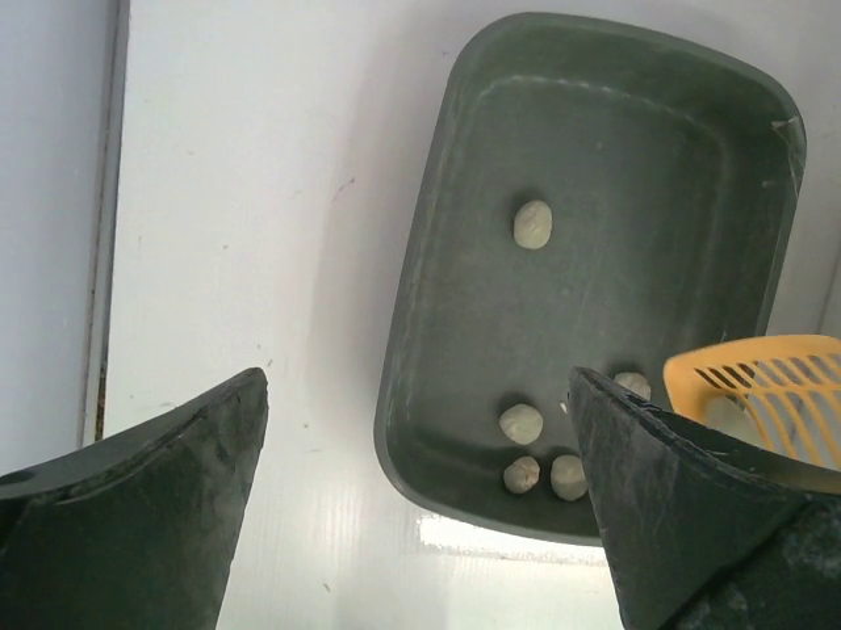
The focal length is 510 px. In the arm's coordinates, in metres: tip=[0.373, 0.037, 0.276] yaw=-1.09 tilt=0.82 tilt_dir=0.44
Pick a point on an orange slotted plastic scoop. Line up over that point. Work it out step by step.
Orange slotted plastic scoop: at (726, 370)
Going straight down, the gripper lands at: (408, 323)
Error right in the image: about 0.174 m
Error up in the image: about -0.020 m
Image right, in the arm's axes = (cos(yaw), sin(yaw)) = (cos(-1.09), sin(-1.09)) = (0.462, -0.887)
Image up, in the arm's axes = (-sin(yaw), cos(yaw)) = (0.887, 0.462)
Move = error right * image right + error up * image up = 0.174 * (0.462, -0.887) + (-0.020) * (0.887, 0.462) = (0.063, -0.164) m
Goal = tip + move = (0.373, 0.037) + (0.063, -0.164) = (0.436, -0.127) m
Distance to move = sqrt(0.063^2 + (-0.164)^2) = 0.176 m
Lined up already (within 0.02 m)? 0.176 >= 0.02, so no
